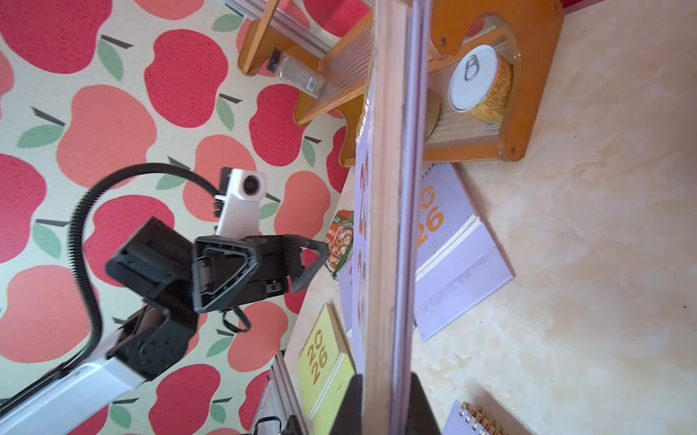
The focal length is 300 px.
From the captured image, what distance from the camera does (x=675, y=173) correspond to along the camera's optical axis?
0.209 metres

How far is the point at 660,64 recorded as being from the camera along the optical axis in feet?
0.784

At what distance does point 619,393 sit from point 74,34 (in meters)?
0.910

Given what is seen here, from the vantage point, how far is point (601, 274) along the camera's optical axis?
233 mm

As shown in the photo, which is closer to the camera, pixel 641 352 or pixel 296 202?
pixel 641 352

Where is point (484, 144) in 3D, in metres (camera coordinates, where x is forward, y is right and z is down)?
(0.394, 0.189, -0.094)

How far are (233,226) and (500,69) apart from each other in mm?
330

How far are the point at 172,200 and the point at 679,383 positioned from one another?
2.675 feet

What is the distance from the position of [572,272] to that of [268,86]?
2.339 ft

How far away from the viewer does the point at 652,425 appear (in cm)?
18.2

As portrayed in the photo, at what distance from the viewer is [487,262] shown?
1.096 ft

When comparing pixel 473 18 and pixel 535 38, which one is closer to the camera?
pixel 473 18

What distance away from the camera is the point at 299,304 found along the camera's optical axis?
86.0 cm

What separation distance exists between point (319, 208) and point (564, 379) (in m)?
0.676

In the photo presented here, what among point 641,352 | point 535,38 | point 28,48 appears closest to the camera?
point 641,352

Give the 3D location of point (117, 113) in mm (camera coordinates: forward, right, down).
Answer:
(644, -448, -189)

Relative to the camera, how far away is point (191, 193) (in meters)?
0.715

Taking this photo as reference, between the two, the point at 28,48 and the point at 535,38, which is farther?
the point at 28,48

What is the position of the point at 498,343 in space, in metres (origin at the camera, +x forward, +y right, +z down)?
(0.296, 0.158, 0.123)

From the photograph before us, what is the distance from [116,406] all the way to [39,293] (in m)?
0.287

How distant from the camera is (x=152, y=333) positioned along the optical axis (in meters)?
0.332

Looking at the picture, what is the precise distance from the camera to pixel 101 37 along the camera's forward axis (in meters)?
0.618

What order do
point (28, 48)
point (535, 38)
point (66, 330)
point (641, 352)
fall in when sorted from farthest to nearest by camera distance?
1. point (66, 330)
2. point (28, 48)
3. point (535, 38)
4. point (641, 352)
